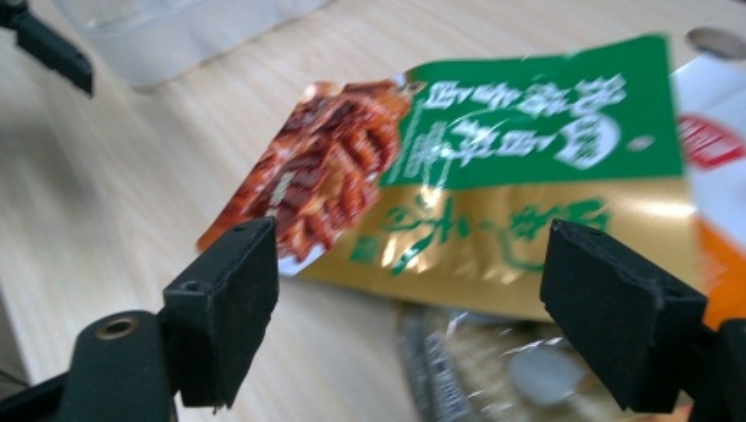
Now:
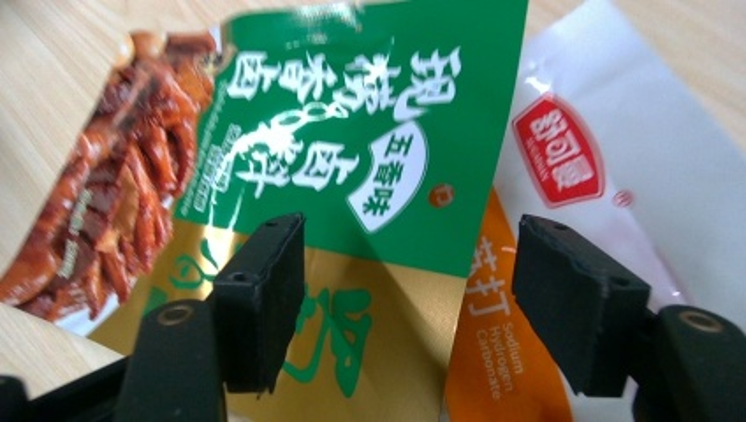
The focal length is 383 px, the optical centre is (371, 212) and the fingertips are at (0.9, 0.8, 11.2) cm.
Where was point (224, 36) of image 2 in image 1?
[409, 77]
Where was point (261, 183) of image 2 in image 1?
[467, 156]
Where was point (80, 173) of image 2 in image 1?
[271, 167]
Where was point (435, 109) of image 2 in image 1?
[610, 106]
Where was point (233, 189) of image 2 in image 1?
[439, 162]
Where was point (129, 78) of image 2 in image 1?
[312, 109]
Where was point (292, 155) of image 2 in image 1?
[492, 139]
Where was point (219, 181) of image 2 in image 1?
[426, 157]
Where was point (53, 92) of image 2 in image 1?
[250, 114]
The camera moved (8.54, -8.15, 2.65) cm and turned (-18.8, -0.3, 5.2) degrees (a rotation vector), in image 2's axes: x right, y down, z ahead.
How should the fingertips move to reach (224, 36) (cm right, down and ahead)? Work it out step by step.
In image 1: (409, 77)
Lens distortion: small
With the camera's turn undone = (409, 77) rotated by (18.8, 0.3, -5.2) degrees = (398, -93)
Disparity in x = 398 - 224 = 174 px
Pixels from centre = 398 - 371 = 27 px
Depth = (focal length · move right - pixels from centre · move ahead) / disparity = (383 · 8.54 - 27 · 2.65) / 174 = (3270.82 - 71.55) / 174 = 3199.27 / 174 = 18.4 cm
Right of the camera = (x - centre x) · depth / focal length = (224 - 371) · 18.4 / 383 = -7.1 cm
Down from the camera = (y - centre y) · depth / focal length = (36 - 212) · 18.4 / 383 = -8.5 cm
From the fingertips = (right, down, depth) - fingertips = (-7.1, -8.5, 18.4) - (0.9, 0.8, 11.2) = (-8.0, -9.3, 7.2) cm
Would the fingertips close on that exact spot? no
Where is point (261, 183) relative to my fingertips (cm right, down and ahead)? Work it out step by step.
In image 1: (467, 156)
Lens distortion: small
With the camera's turn undone = (467, 156) rotated by (18.8, 0.3, -5.2) degrees = (468, 6)
Disparity in x = 468 - 261 = 207 px
Pixels from centre = 468 - 371 = 97 px
Depth = (focal length · move right - pixels from centre · move ahead) / disparity = (383 · 8.54 - 97 · 2.65) / 207 = (3270.82 - 257.05) / 207 = 3013.77 / 207 = 14.6 cm
Right of the camera = (x - centre x) · depth / focal length = (261 - 371) · 14.6 / 383 = -4.2 cm
Down from the camera = (y - centre y) · depth / focal length = (183 - 212) · 14.6 / 383 = -1.1 cm
From the fingertips = (right, down, depth) - fingertips = (-4.2, -1.1, 14.6) - (0.9, 0.8, 11.2) = (-5.1, -1.9, 3.4) cm
Would the fingertips close on that exact spot? no
